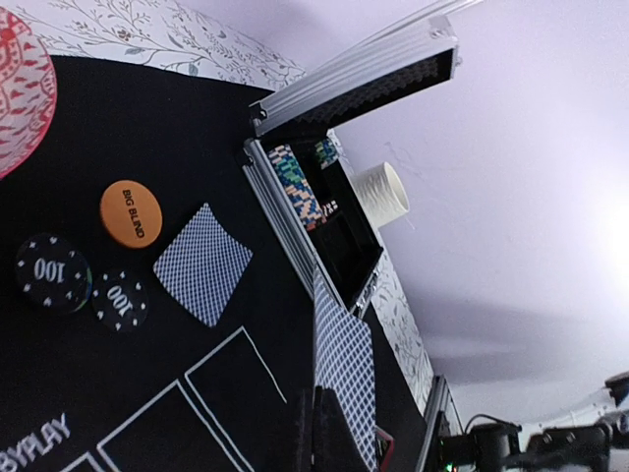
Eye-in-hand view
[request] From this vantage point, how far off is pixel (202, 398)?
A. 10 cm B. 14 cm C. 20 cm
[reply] C. 20 cm
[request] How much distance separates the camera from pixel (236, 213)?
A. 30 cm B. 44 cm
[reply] A. 30 cm
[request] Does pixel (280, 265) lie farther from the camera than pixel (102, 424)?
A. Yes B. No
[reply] A. Yes
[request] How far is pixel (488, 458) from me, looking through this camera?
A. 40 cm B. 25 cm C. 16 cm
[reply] A. 40 cm
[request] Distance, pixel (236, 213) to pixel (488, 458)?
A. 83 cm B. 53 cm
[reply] B. 53 cm
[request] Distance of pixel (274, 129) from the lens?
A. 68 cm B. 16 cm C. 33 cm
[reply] C. 33 cm
